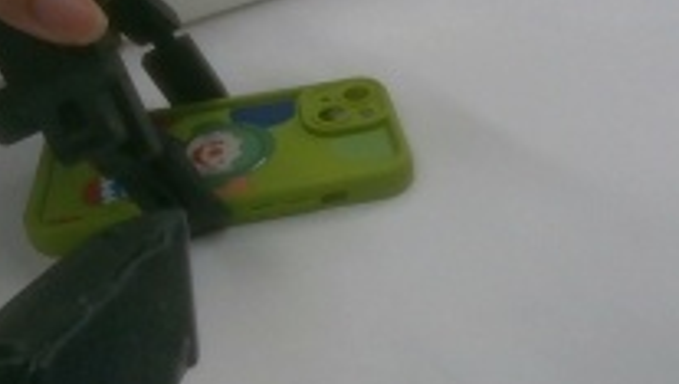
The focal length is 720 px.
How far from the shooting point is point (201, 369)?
0.235 m

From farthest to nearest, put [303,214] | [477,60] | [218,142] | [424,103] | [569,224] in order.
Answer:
[477,60] → [424,103] → [218,142] → [303,214] → [569,224]

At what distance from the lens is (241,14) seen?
1.405 feet

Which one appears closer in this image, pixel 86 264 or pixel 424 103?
pixel 86 264

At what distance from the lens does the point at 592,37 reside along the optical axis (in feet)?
1.225

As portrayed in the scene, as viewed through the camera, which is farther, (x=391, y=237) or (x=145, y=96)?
(x=145, y=96)

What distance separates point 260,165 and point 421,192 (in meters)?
0.067

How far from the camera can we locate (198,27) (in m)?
0.421

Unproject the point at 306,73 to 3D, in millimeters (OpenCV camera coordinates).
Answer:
(-16, -60, 370)

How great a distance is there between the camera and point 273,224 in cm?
28.5

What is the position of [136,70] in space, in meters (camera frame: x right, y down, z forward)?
(-0.104, -0.063, 0.384)

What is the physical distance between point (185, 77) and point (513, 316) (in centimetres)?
18.3

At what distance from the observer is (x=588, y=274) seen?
0.246 m

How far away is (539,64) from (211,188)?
185 millimetres

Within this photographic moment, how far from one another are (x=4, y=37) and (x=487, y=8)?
269 millimetres

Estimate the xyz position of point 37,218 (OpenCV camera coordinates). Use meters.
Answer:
(-0.113, 0.010, 0.283)

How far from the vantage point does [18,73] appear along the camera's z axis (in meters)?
0.227

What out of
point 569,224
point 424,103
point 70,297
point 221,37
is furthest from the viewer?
point 221,37

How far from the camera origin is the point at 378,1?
42.7 centimetres

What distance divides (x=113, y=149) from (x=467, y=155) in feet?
0.480

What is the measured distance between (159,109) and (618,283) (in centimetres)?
21.1

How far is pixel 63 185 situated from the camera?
0.979ft

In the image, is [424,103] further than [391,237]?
Yes
